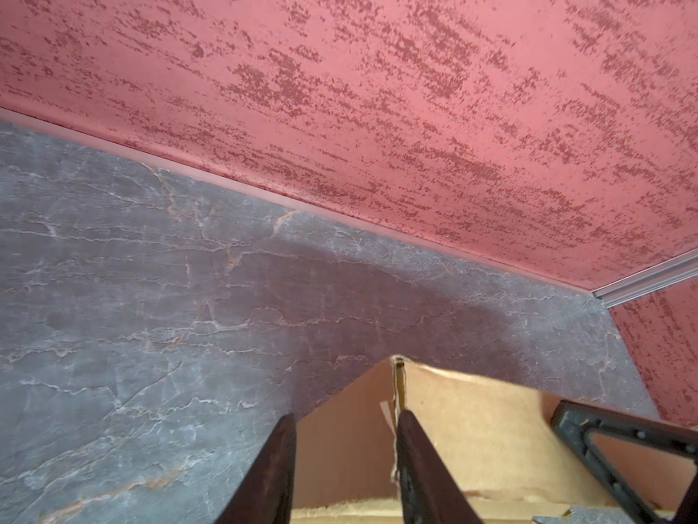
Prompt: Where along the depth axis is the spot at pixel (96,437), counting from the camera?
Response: 19.3 cm

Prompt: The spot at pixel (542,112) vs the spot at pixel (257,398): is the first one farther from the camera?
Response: yes

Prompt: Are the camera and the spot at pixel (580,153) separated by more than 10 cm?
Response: yes

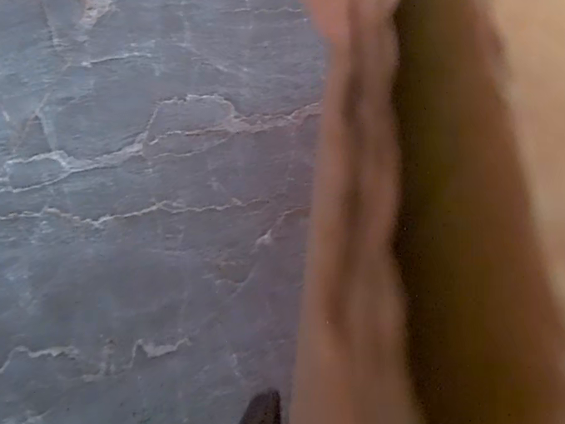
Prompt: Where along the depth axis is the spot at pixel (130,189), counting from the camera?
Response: 20.0 cm

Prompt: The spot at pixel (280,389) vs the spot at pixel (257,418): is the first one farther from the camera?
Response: yes

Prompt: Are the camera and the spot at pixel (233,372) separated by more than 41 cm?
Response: no

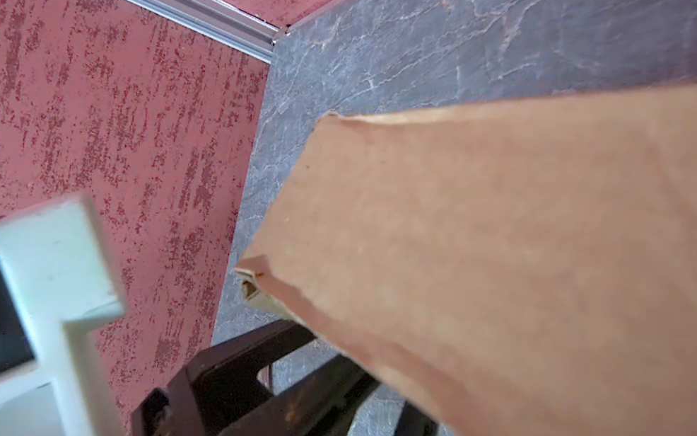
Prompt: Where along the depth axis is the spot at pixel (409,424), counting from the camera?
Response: 14.7 cm

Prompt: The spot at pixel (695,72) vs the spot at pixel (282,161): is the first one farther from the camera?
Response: no

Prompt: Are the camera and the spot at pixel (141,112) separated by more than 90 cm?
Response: no

